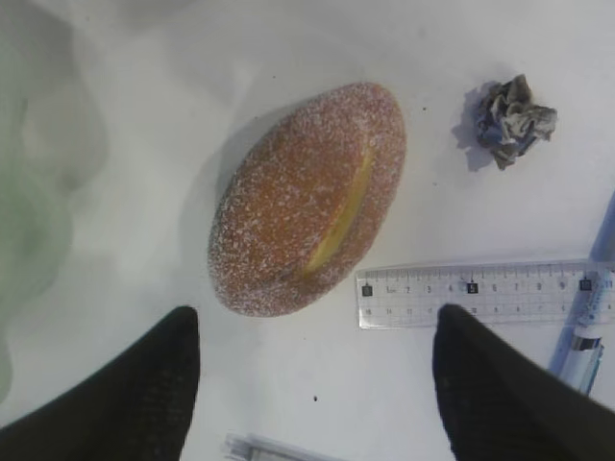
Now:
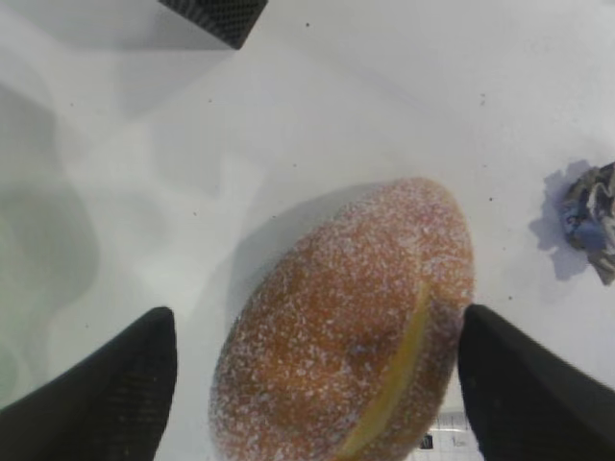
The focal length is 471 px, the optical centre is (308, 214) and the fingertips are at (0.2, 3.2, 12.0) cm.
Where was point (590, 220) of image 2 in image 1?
[494, 124]
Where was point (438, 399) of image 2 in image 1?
[375, 225]
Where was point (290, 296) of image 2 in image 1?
[274, 152]
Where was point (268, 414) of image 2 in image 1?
[257, 234]
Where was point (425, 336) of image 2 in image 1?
[368, 184]
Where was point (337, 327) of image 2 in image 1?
[307, 172]
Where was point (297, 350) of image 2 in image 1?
[279, 188]
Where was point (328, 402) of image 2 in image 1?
[299, 225]
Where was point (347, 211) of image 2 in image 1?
[316, 98]
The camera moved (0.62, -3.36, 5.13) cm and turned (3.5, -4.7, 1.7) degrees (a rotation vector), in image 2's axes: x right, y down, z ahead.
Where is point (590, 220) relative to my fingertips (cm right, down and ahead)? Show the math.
In image 1: (494, 124)
Lens distortion: small
With the camera's turn undone = (494, 124) rotated by (-3.5, 4.7, -1.7) degrees = (536, 145)
Disparity in y = 145 − 220 = -75 px
Pixels from centre = 145 − 214 = -69 px
Depth = (focal length × move down − pixels from centre × move ahead) / disparity = (471 × (-3.36) − (-69) × 5.13) / (-75) = (-1582.56 − (-353.97)) / (-75) = -1228.59 / (-75) = 16.4 cm
Right of the camera = (x − centre x) × depth / focal length = (590 − 308) × 16.4 / 471 = 9.8 cm
Down from the camera = (y − centre y) × depth / focal length = (220 − 214) × 16.4 / 471 = 0.2 cm
Offset = (right, down, depth) − fingertips = (9.8, 0.2, 16.4) − (0.2, 3.2, 12.0) = (9.6, -3.0, 4.4) cm
If I closed now, would that point be between the fingertips? no
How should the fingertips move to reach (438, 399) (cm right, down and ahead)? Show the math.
In image 1: (375, 225)
Lens distortion: small
With the camera's turn undone = (375, 225) rotated by (-3.5, 4.7, -1.7) degrees = (416, 252)
Disparity in y = 252 − 399 = -147 px
Pixels from centre = 252 − 214 = 38 px
Depth = (focal length × move down − pixels from centre × move ahead) / disparity = (471 × (-3.36) − 38 × 5.13) / (-147) = (-1582.56 − 194.94) / (-147) = -1777.5 / (-147) = 12.1 cm
Right of the camera = (x − centre x) × depth / focal length = (438 − 308) × 12.1 / 471 = 3.3 cm
Down from the camera = (y − centre y) × depth / focal length = (399 − 214) × 12.1 / 471 = 4.8 cm
Offset = (right, down, depth) − fingertips = (3.3, 4.8, 12.1) − (0.2, 3.2, 12.0) = (3.1, 1.6, 0.1) cm
If I closed now, would that point be between the fingertips? maybe
